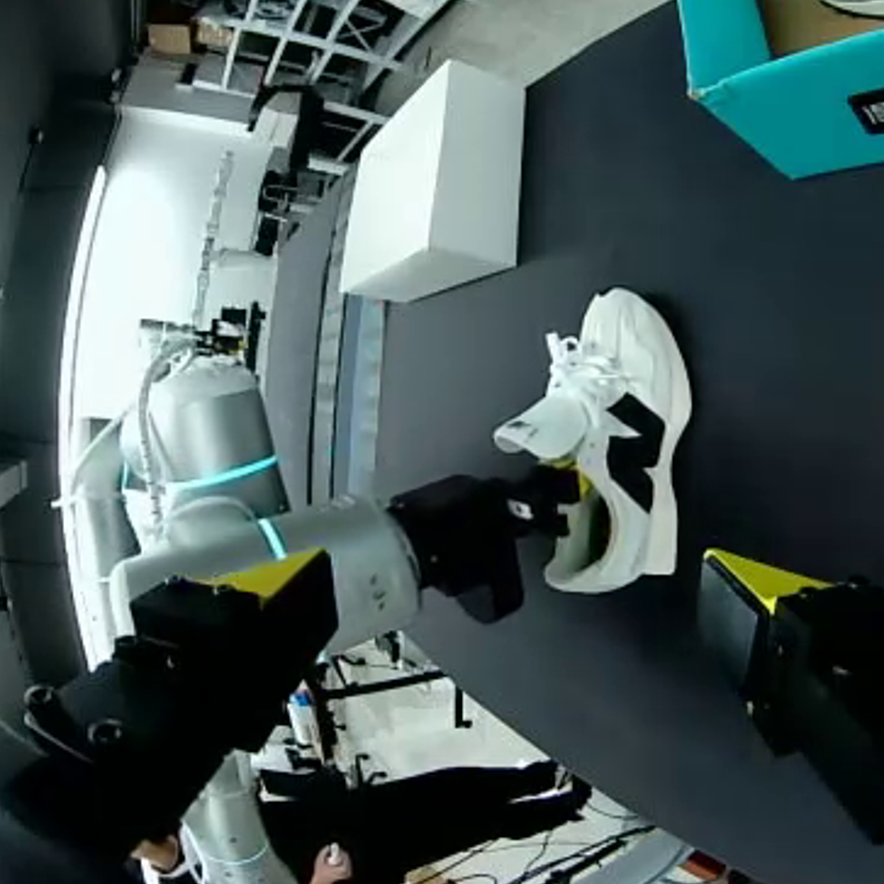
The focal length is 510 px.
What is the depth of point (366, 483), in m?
1.129
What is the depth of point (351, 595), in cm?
26.5
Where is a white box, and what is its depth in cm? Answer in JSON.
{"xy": [437, 198], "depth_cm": 62.7}
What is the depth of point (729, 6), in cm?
34.2
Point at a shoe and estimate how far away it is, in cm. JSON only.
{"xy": [614, 407], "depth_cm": 46.6}
